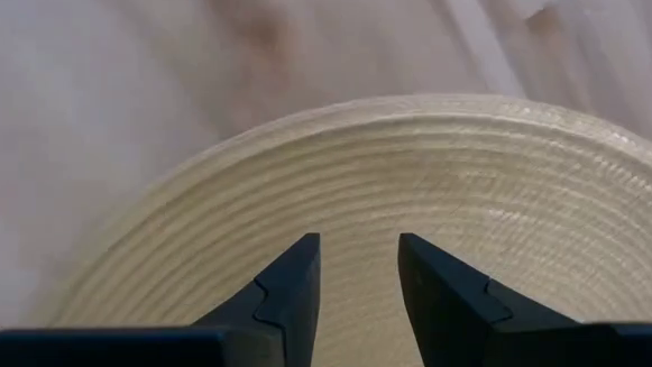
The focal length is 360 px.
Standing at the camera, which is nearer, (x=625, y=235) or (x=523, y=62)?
(x=523, y=62)

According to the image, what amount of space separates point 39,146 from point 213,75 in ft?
0.205

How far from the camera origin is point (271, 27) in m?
0.113

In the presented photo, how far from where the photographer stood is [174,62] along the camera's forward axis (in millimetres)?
114

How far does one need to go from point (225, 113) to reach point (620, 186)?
15.2 centimetres

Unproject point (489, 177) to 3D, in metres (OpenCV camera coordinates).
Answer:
(0.061, -0.002, 0.134)

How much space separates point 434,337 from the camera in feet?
0.256

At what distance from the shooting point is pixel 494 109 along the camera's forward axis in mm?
126

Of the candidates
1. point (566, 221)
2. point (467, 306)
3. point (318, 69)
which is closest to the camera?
point (467, 306)

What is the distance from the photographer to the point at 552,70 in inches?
4.86

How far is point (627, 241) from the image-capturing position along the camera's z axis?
0.478ft

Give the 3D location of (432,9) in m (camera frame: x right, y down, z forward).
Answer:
(0.034, -0.055, 0.114)

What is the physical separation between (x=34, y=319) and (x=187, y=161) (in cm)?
9.1

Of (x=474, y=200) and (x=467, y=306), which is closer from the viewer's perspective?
(x=467, y=306)

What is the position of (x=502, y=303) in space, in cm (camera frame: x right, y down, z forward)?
(3.1, 2.1, 6.3)

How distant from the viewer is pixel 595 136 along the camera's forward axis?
13.2 cm

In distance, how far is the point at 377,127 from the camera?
12.5 cm

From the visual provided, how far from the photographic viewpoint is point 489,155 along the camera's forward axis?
0.431 feet

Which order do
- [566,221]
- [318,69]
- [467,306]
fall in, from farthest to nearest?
1. [566,221]
2. [318,69]
3. [467,306]

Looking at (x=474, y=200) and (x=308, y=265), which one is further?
(x=474, y=200)

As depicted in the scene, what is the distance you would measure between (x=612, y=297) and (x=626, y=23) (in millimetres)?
110

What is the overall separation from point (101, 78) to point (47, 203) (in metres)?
0.049

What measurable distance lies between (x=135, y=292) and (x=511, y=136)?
0.501 ft
